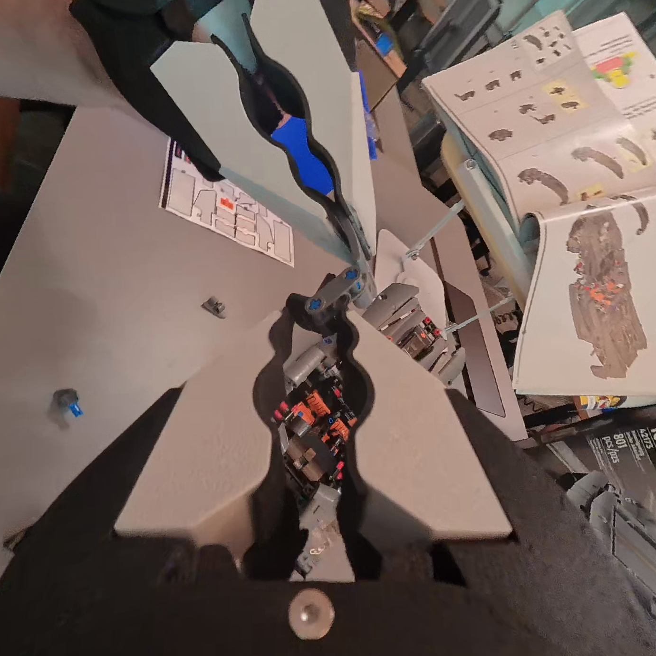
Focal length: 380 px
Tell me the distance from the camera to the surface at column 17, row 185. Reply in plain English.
The camera is 110.4 cm from the surface at column 17, row 185.

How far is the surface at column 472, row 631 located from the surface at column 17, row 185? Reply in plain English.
Roughly 147.5 cm in a straight line.

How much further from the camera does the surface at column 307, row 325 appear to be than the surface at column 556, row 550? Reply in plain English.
7.7 cm more distance.

